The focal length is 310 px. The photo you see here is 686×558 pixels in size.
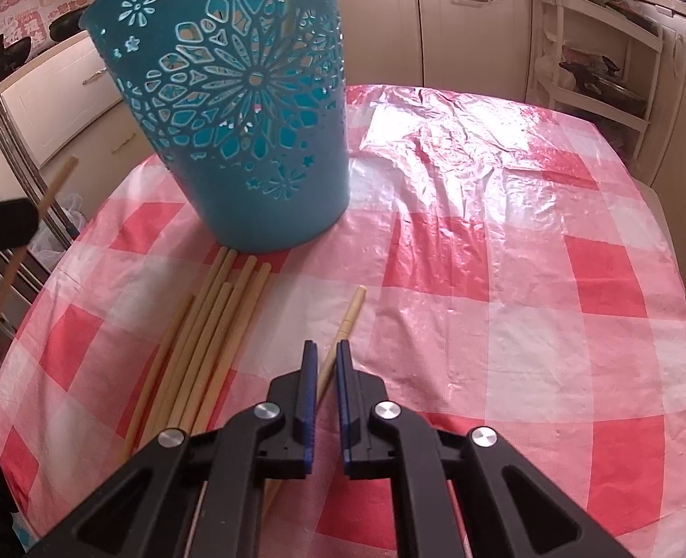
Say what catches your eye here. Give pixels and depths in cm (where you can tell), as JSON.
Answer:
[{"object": "white shelf rack", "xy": [600, 102]}, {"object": "basket", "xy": [238, 141], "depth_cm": 11.2}, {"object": "single chopstick", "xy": [353, 304], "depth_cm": 14.7}]

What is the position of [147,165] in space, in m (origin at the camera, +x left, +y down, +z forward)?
(0.214, -0.125, 0.274)

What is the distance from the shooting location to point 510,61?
70.5 cm

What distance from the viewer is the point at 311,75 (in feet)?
0.349

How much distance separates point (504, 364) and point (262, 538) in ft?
0.401

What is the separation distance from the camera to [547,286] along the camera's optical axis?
5.40 inches

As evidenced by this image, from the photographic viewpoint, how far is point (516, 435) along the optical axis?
98 mm

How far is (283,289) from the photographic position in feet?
0.517

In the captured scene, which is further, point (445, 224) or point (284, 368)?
point (445, 224)

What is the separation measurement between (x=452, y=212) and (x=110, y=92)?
1.310 metres

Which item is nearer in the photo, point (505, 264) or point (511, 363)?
point (511, 363)

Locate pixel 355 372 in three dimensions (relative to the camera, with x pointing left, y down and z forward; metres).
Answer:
(-0.004, 0.032, 0.101)

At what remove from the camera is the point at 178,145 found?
0.110 metres

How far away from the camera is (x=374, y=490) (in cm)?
9.4

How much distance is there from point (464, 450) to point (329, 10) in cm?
16.0

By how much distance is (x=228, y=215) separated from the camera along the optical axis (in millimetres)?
150

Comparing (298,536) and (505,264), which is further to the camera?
(505,264)

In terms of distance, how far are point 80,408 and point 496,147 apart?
1.144 ft
